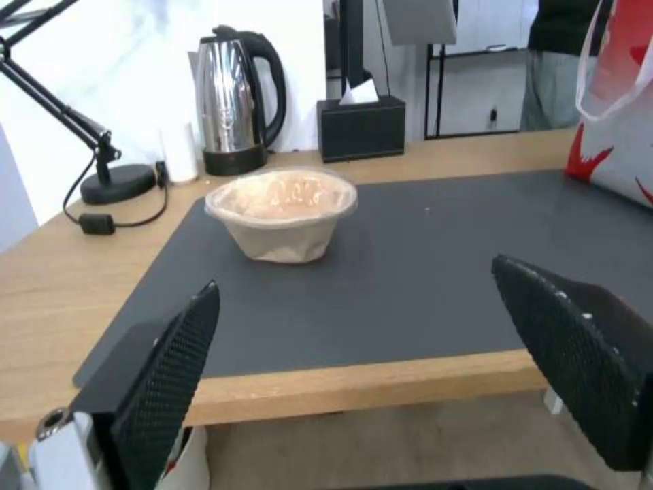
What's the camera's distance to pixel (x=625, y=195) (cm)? About 52.2 cm from the camera.
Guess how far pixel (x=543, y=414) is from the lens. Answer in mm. Around 1224 mm.
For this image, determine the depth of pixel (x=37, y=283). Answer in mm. It's roughly 432 mm from the lens.
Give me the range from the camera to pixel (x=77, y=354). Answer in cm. Depth: 32.3 cm.
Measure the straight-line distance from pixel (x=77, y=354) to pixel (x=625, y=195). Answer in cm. Close to 76.4 cm.
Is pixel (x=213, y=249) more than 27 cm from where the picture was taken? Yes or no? yes
